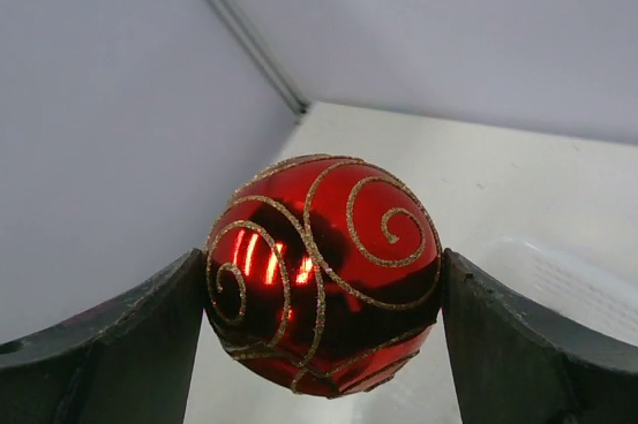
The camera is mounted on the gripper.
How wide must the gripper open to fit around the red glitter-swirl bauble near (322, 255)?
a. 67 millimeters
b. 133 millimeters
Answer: a
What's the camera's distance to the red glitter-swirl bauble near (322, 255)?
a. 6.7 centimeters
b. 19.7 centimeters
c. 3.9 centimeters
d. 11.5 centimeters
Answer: d
